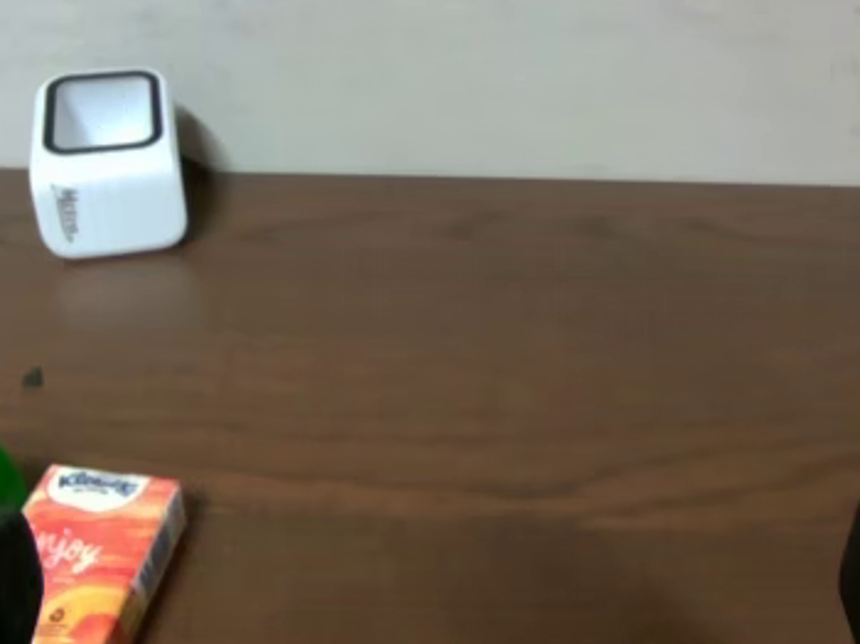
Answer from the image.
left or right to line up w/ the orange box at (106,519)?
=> Looks like left.
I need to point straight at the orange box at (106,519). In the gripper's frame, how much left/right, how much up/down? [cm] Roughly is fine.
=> It's 11 cm to the left and 12 cm down.
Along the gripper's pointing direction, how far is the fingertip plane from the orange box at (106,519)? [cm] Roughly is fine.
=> Estimated 15 cm.
